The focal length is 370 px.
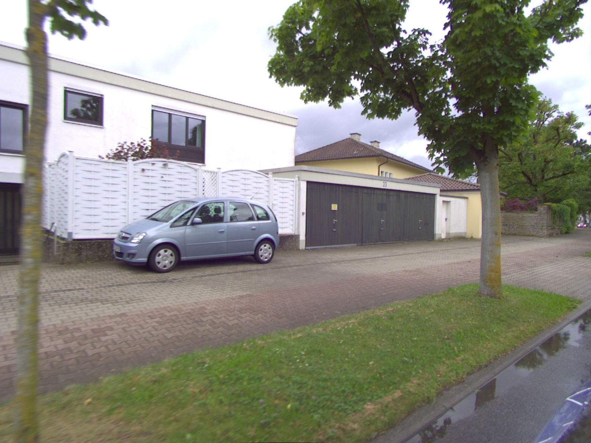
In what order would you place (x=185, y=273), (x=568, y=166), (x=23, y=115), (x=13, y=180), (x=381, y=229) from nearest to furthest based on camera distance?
(x=185, y=273) < (x=13, y=180) < (x=23, y=115) < (x=381, y=229) < (x=568, y=166)

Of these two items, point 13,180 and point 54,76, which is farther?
point 13,180

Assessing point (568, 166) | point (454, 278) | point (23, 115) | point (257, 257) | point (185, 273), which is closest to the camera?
point (185, 273)

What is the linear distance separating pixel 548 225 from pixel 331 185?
19194 millimetres

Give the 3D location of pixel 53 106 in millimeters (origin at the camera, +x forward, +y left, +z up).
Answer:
(2001, 1354, 618)

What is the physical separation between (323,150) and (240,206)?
27.2m

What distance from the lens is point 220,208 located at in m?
8.75

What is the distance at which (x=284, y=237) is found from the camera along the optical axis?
1216 centimetres

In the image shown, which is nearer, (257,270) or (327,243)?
(257,270)

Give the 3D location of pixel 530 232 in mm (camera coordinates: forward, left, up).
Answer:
(25526, -16010, -737)

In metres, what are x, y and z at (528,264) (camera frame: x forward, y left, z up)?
(11.05, -6.85, -1.22)

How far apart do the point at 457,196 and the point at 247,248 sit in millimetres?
15265

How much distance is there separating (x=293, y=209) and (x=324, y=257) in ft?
8.22

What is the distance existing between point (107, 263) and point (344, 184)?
887 cm

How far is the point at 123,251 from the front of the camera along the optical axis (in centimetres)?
754

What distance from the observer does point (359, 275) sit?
8021mm

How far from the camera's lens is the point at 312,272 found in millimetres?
8193

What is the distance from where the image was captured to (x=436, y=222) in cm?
1900

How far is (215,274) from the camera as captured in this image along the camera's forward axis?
754 centimetres

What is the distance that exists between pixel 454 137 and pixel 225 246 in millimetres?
5252

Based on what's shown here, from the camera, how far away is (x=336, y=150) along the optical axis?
3508 cm

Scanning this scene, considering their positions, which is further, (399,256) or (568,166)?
(568,166)

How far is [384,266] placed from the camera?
946 centimetres
